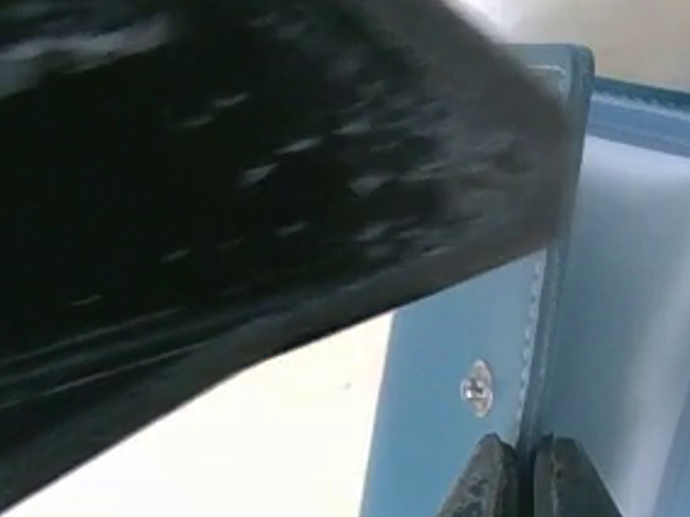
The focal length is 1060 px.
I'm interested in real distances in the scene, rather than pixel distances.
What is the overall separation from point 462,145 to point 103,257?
25 millimetres

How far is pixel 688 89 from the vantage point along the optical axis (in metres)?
0.191

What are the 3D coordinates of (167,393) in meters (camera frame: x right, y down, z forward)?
(-0.011, 0.009, 0.074)

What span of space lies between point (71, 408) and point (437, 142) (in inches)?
1.15

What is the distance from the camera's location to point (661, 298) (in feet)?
0.593

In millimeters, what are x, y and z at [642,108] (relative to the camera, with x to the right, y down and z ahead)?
(53, -27, 185)

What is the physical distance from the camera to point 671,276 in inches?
7.08

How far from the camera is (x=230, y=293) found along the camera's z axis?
0.236 feet

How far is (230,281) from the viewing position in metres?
0.071

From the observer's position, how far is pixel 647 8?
0.636 ft

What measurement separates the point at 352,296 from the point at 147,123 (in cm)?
2.2

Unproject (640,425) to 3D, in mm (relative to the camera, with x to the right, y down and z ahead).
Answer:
(53, 30, 183)

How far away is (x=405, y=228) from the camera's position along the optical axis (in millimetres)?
77

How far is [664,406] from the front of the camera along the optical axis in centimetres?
18.2

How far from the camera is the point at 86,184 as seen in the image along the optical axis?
63 mm
